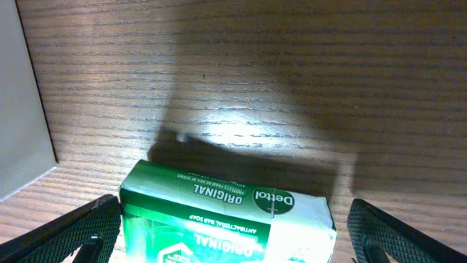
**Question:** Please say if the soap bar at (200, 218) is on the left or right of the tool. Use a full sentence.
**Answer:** In this image, the soap bar at (200, 218) sits on the gripper's left.

